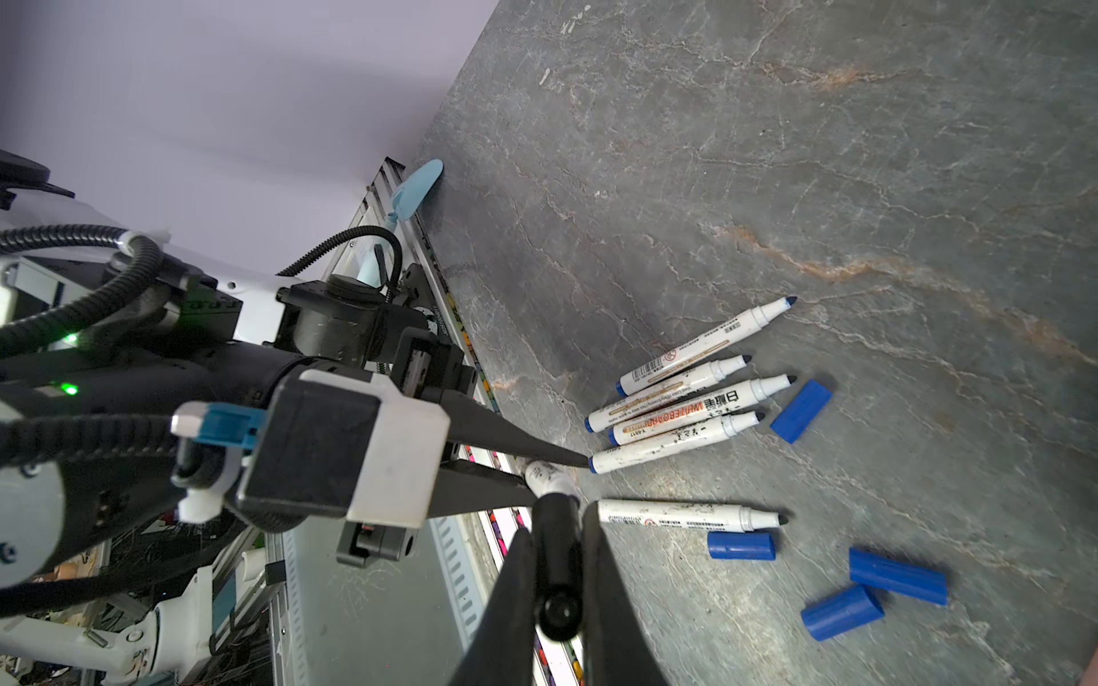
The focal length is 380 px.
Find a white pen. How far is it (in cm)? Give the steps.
Pixel: (749, 322)
Opposite edges: (619, 391), (795, 297)
Size in pixels = √((795 - 619)² + (391 - 297)²) = 200 px
Actual size ≈ 12.3 cm
Depth = focal length · actual size / size in pixels = 380 · 12.3 / 200 = 23.4 cm
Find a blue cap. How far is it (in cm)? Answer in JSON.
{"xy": [909, 579], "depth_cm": 17.5}
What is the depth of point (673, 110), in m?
0.301
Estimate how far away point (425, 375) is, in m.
0.197
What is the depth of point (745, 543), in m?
0.218
